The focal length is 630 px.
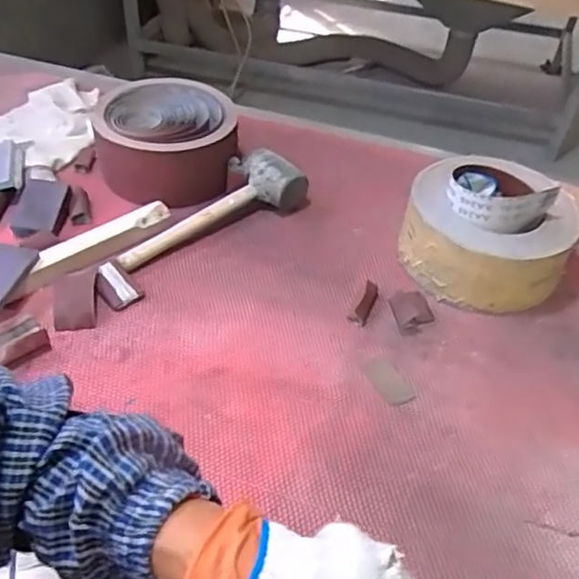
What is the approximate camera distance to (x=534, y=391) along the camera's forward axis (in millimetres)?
850

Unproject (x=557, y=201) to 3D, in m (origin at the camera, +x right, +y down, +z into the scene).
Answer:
(0.396, -0.130, 0.939)

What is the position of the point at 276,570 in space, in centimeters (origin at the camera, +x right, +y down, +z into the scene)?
(-0.6, 13.5, 30.5)

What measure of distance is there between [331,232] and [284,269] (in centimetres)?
13.8

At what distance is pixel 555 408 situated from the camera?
830mm

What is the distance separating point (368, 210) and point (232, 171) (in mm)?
252

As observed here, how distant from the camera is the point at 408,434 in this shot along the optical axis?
800 millimetres

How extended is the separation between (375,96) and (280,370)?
2228 mm

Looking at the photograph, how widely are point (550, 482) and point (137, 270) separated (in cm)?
63.4

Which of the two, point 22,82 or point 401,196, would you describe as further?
point 22,82

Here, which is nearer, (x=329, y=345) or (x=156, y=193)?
(x=329, y=345)

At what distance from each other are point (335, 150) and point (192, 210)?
335mm

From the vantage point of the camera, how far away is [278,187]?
42.41 inches

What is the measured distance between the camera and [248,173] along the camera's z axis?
108.2cm

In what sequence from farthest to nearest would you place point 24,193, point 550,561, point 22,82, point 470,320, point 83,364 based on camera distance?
point 22,82 → point 24,193 → point 470,320 → point 83,364 → point 550,561

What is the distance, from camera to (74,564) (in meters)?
0.338

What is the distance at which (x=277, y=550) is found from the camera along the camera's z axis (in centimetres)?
31.6

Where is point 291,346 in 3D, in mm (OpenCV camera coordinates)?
(3, 80, 897)

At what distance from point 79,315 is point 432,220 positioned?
0.536 m

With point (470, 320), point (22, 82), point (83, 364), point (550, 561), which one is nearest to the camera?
point (550, 561)

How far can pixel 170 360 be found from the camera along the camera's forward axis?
0.875 metres

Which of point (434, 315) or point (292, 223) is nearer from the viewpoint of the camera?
point (434, 315)

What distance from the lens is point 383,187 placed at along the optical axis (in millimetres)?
1165
